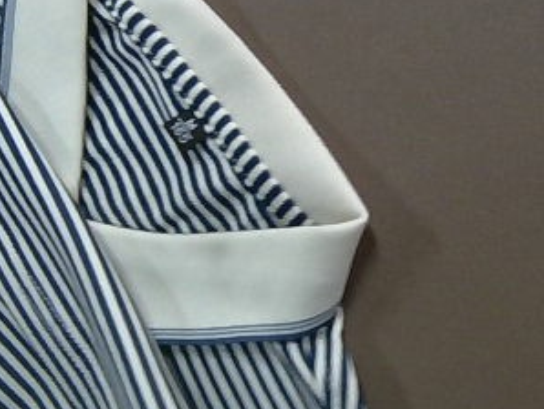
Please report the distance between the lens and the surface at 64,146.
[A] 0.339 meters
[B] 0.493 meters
A
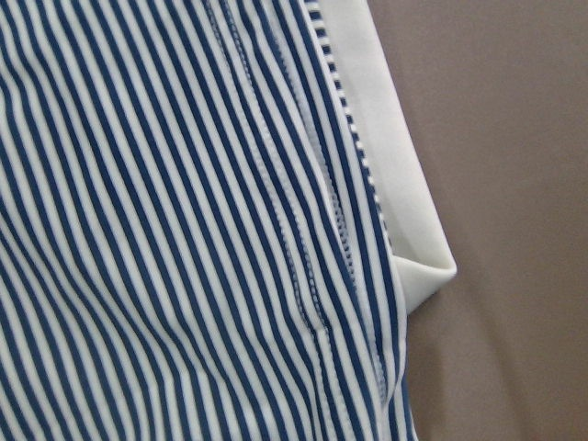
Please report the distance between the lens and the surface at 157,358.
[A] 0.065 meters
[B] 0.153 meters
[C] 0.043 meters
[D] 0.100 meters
B
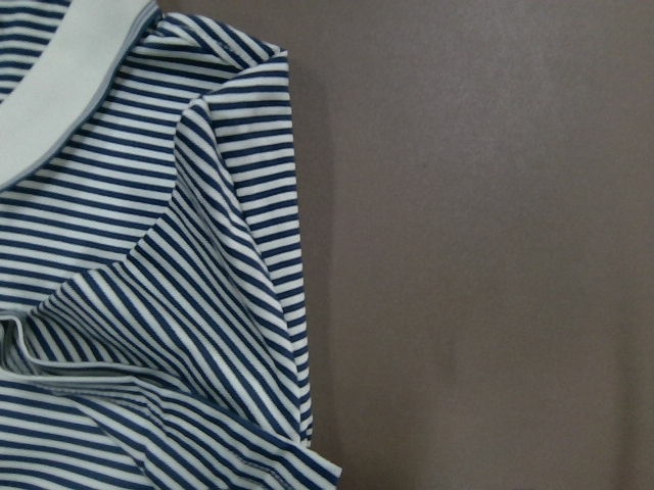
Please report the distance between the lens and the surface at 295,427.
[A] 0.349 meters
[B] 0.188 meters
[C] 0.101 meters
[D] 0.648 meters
B
